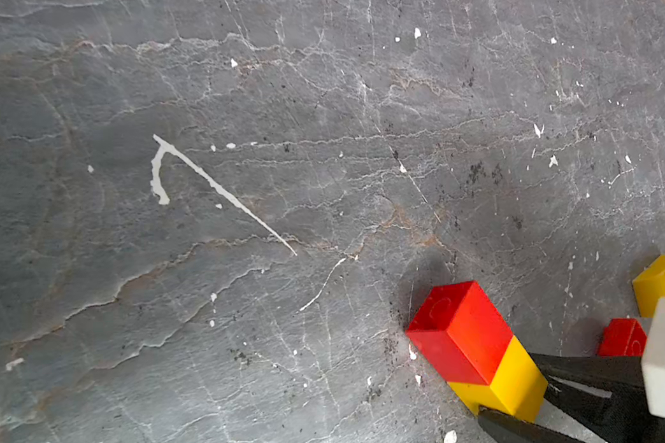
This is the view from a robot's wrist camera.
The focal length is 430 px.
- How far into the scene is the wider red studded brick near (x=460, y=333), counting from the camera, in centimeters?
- It's roughly 20.2 cm from the lens.
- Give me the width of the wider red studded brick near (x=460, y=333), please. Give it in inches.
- That'd be about 1.9 in.
